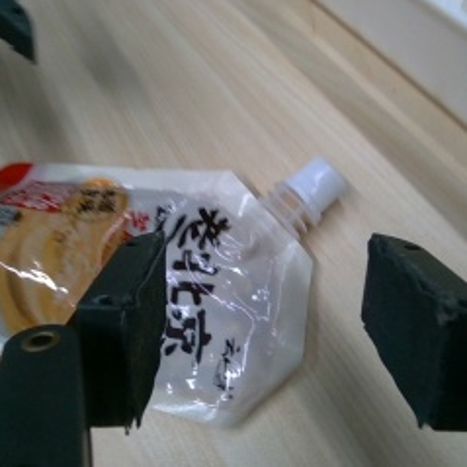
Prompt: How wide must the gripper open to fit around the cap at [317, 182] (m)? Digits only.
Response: 0.016

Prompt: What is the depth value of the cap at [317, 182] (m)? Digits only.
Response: 0.151

